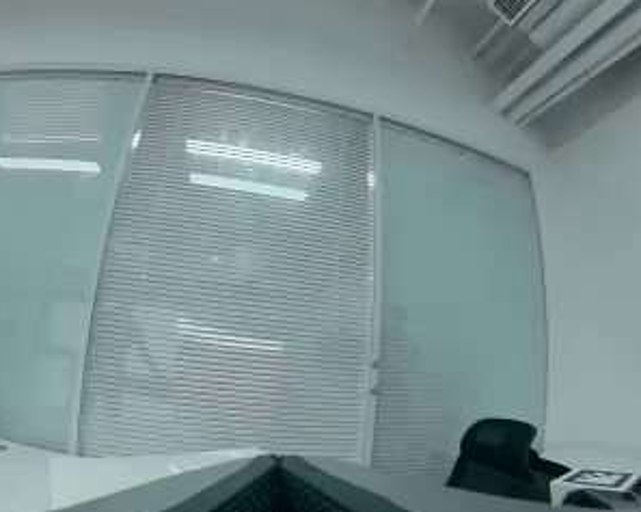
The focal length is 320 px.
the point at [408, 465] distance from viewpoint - 1.12 metres
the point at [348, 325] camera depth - 1.22 metres
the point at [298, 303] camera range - 1.18 metres
